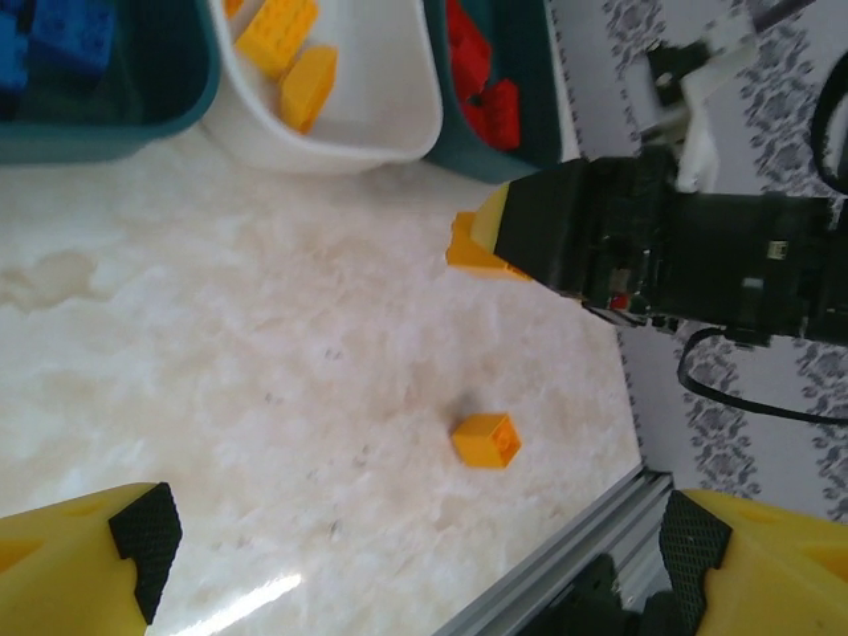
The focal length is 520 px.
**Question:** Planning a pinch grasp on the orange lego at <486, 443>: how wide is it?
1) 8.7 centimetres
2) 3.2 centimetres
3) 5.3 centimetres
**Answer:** 3)

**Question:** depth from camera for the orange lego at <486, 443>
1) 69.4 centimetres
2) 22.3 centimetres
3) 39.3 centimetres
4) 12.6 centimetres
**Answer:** 3)

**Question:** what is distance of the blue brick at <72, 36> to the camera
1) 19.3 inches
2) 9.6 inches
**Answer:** 2)

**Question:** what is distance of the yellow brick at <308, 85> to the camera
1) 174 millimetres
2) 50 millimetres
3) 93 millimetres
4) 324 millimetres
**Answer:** 4)

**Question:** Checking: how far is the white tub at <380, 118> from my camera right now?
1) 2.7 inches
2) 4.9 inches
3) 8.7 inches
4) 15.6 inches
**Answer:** 4)

